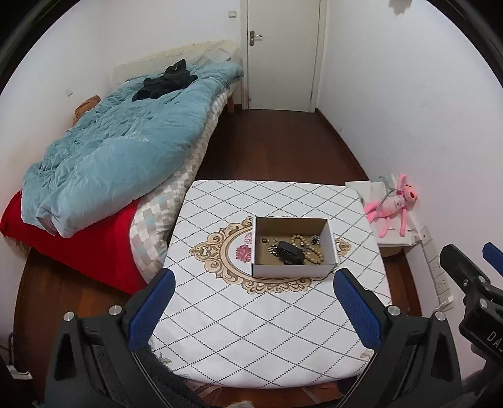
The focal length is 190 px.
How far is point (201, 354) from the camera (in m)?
0.296
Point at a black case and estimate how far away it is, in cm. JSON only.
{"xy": [291, 253], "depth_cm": 39.6}
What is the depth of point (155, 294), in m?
0.082
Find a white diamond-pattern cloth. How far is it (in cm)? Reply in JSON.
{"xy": [251, 330], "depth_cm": 33.5}
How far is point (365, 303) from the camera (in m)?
0.072
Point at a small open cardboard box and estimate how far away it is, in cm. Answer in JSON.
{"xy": [294, 271], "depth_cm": 37.9}
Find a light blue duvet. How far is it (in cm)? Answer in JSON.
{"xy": [119, 151], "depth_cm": 45.1}
